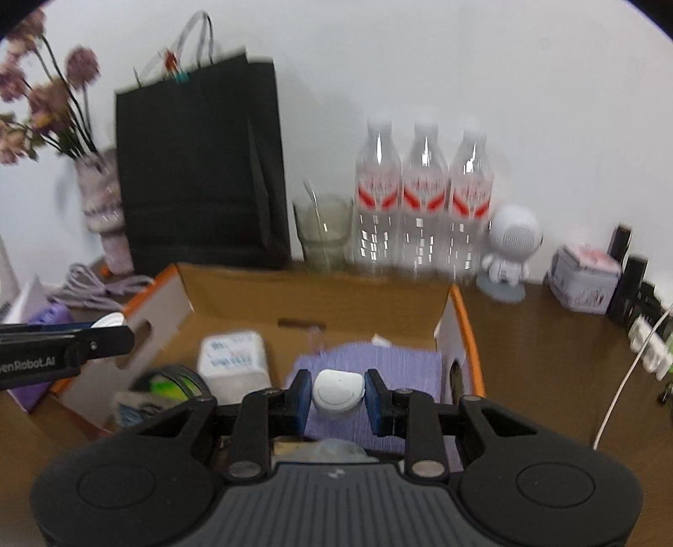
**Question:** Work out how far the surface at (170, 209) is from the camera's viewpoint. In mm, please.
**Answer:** 392 millimetres.

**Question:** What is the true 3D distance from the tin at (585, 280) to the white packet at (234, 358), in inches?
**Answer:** 18.8 inches.

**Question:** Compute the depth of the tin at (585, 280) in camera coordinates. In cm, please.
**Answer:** 35.9 centimetres.

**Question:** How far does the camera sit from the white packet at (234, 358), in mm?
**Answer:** 258 millimetres.

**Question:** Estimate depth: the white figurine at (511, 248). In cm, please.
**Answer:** 37.6 centimetres.

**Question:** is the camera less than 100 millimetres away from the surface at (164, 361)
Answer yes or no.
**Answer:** No.

